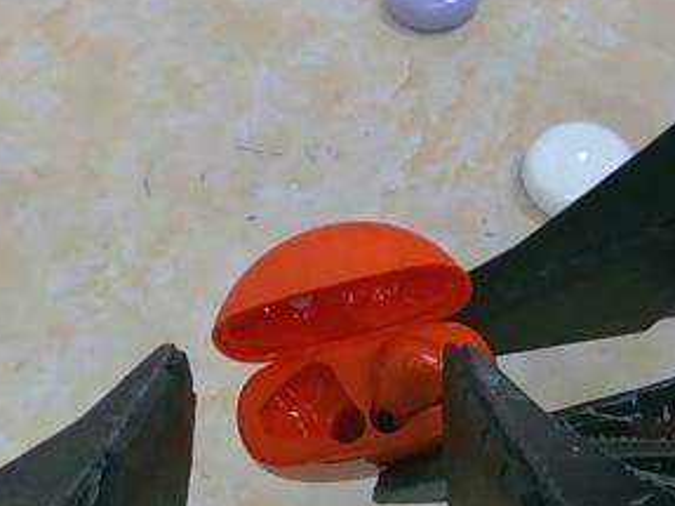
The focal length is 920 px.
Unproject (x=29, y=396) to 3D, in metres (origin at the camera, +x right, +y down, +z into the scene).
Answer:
(-0.133, 0.062, 0.392)

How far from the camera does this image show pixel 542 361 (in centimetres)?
38.2

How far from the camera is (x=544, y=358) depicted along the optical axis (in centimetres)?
38.2

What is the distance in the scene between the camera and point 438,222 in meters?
0.421

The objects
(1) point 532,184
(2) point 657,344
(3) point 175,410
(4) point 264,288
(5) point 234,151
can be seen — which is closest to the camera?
(3) point 175,410

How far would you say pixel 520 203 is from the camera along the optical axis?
0.422 m

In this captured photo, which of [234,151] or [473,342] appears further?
[234,151]

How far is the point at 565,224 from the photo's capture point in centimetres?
16.3

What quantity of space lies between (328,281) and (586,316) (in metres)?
0.058

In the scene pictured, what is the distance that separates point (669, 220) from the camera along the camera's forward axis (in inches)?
6.01

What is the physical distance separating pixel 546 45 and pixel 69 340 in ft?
0.903

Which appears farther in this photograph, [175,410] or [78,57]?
[78,57]

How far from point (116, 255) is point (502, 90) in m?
0.204

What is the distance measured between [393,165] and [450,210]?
3.7cm

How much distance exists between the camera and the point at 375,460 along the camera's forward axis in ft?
0.543

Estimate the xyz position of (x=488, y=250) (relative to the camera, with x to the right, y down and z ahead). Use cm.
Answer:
(6.7, -0.1, 41.1)

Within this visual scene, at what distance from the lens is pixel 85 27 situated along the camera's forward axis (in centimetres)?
50.6

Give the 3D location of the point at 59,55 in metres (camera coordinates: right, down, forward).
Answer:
(-0.151, -0.107, 0.495)

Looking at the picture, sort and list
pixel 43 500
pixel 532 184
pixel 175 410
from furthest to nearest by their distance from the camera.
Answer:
pixel 532 184 > pixel 175 410 > pixel 43 500

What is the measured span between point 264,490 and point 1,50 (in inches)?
11.55

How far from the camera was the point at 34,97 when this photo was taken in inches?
18.95

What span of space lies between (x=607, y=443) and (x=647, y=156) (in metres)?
0.049

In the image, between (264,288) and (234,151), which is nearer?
(264,288)
